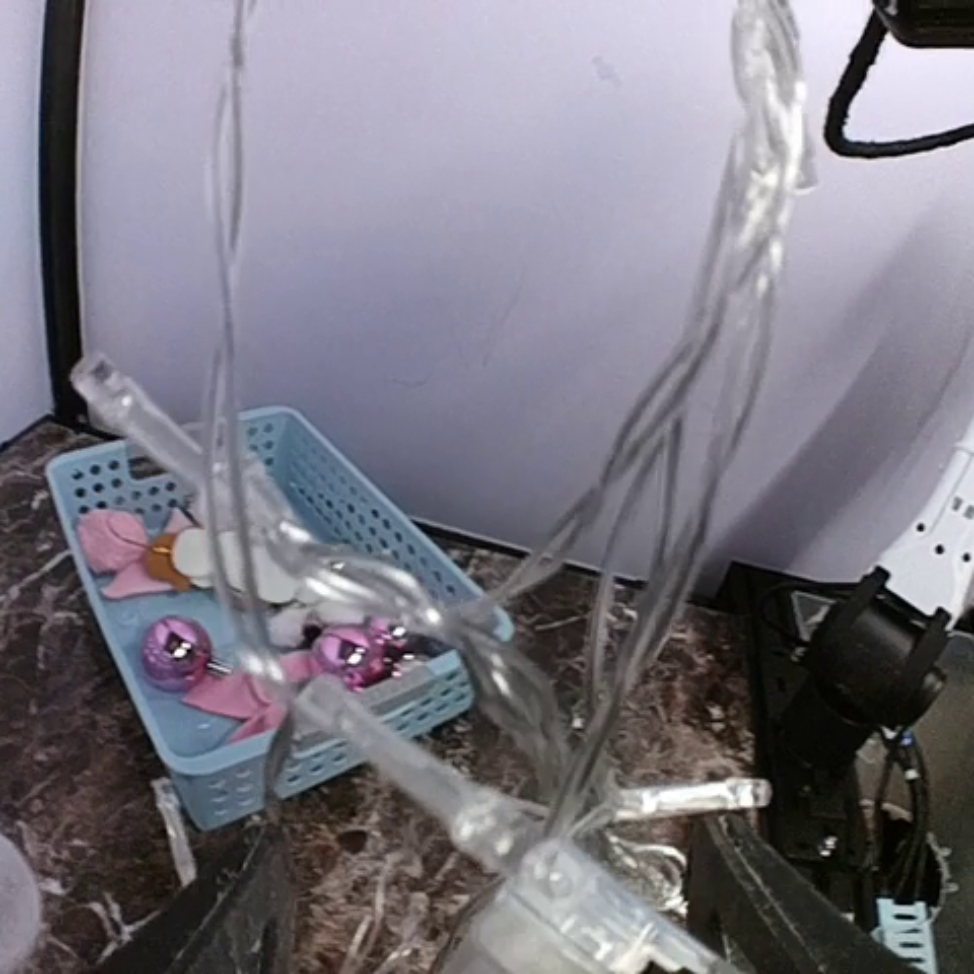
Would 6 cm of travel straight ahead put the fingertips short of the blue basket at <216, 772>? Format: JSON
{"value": true}
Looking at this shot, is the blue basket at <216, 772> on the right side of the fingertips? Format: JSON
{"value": false}
